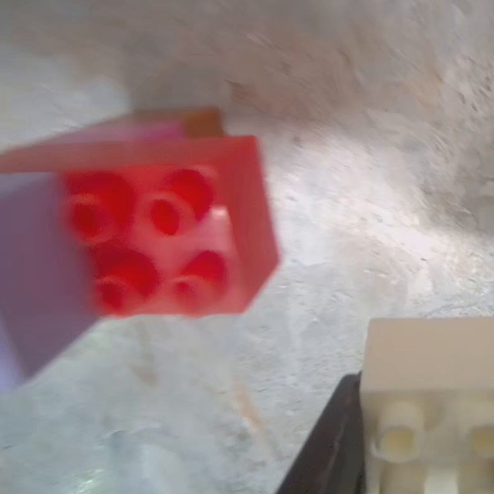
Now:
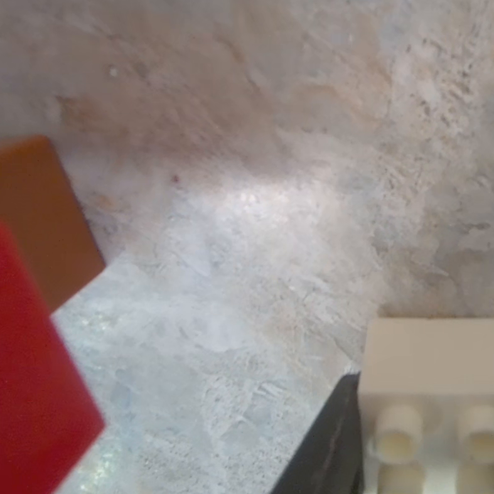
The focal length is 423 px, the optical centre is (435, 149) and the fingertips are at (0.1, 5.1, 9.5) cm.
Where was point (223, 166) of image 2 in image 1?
[330, 131]
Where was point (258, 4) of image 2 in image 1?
[364, 31]
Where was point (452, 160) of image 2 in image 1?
[477, 133]
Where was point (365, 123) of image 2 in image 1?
[423, 107]
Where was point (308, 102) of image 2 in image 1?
[389, 92]
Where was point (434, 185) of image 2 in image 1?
[464, 150]
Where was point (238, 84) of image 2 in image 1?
[346, 79]
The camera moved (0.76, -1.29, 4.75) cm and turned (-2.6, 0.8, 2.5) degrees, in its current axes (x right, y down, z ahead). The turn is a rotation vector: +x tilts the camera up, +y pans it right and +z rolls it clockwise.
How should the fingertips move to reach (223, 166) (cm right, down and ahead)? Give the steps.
In image 1: (330, 131)
Lens distortion: small
Without the rotation = (330, 131) rotated by (2.6, -0.8, -2.5) degrees = (322, 116)
Shift in x = 322 − 223 = 99 px
Pixels from centre = 322 − 435 = -113 px
Depth = (focal length × move right − pixels from centre × move ahead) ÷ shift = (423 × 0.76 − (-113) × 4.75) ÷ 99 = (321.48 − (-536.75)) ÷ 99 = 858.23 ÷ 99 = 8.7 cm
Right of the camera = (x − centre x) × depth ÷ focal length = (223 − 435) × 8.7 ÷ 423 = -4.4 cm
Down from the camera = (y − centre y) × depth ÷ focal length = (166 − 149) × 8.7 ÷ 423 = 0.3 cm
Offset = (right, down, depth) − fingertips = (-4.4, 0.3, 8.7) − (0.1, 5.1, 9.5) = (-4.5, -4.8, -0.8) cm
If I closed now, would that point be between the fingertips? no
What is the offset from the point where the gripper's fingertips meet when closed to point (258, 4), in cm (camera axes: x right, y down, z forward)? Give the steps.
In image 1: (364, 31)
Lens distortion: small
Without the rotation = (364, 31) rotated by (2.6, -0.8, -2.5) degrees = (351, 13)
Shift in x = 351 − 258 = 93 px
Pixels from centre = 351 − 435 = -84 px
Depth = (focal length × move right − pixels from centre × move ahead) ÷ shift = (423 × 0.76 − (-84) × 4.75) ÷ 93 = (321.48 − (-399)) ÷ 93 = 720.48 ÷ 93 = 7.7 cm
Right of the camera ≈ -3.2 cm
Down from the camera ≈ -2.5 cm
Offset = (right, down, depth) − fingertips = (-3.2, -2.5, 7.7) − (0.1, 5.1, 9.5) = (-3.3, -7.6, -1.8) cm
If I closed now, would that point be between the fingertips? no
